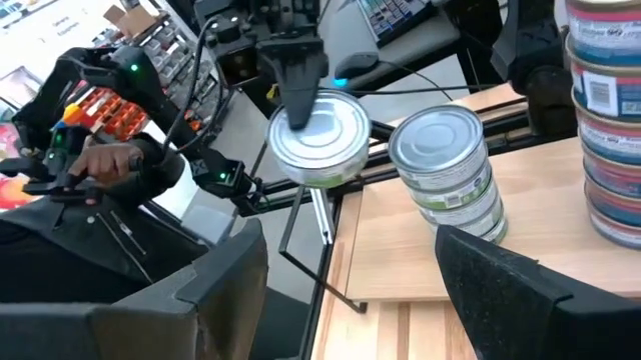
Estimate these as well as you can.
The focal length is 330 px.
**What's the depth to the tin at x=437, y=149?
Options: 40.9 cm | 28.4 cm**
28.4 cm

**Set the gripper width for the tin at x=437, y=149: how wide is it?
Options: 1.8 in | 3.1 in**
3.1 in

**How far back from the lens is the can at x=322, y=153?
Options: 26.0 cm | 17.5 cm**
26.0 cm

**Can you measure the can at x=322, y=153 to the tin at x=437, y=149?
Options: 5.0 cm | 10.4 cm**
10.4 cm

